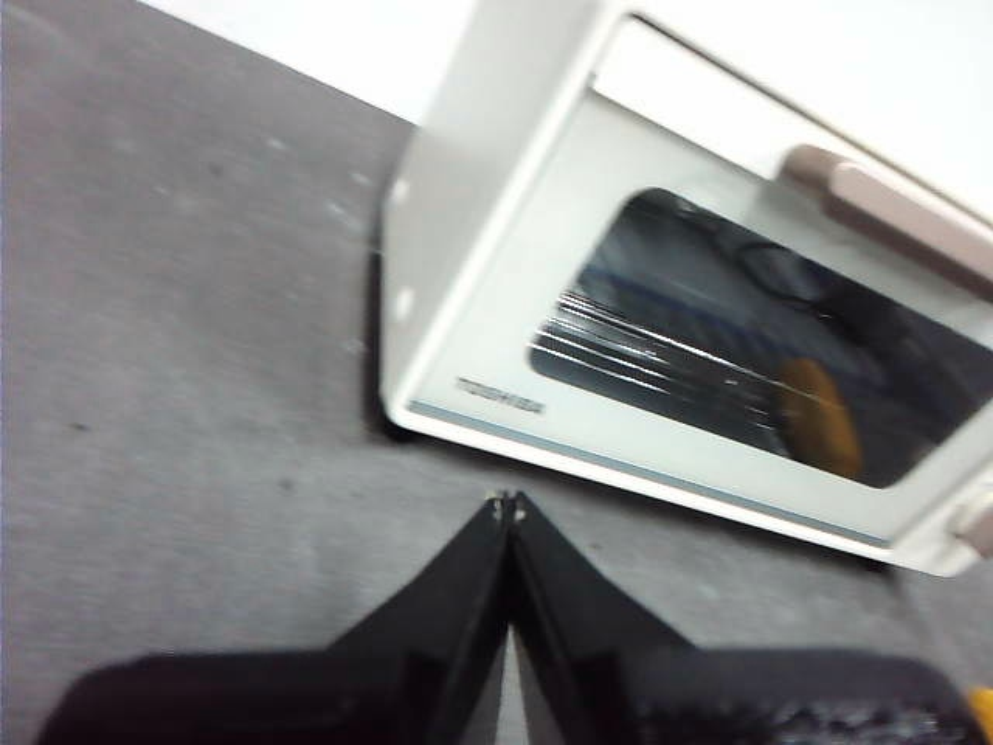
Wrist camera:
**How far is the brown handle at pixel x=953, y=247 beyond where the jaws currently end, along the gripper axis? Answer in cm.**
13.2 cm

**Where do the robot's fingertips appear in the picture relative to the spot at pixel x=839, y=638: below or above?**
above

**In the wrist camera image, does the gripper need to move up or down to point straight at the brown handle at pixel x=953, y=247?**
up

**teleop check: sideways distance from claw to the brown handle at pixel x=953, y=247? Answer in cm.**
right: 14.8 cm

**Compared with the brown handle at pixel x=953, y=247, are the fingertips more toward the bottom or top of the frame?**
bottom

